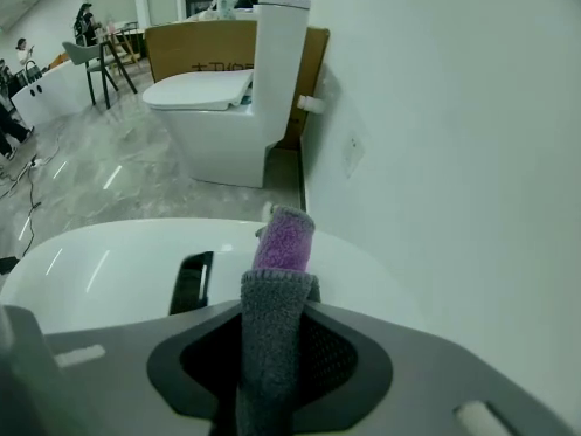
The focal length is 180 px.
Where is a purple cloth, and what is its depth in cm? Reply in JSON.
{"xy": [285, 243], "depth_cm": 9.5}
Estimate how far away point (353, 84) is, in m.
0.37
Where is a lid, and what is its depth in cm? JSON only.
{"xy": [192, 90], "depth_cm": 54.1}
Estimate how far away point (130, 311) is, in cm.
13.1
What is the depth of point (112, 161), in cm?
87.2
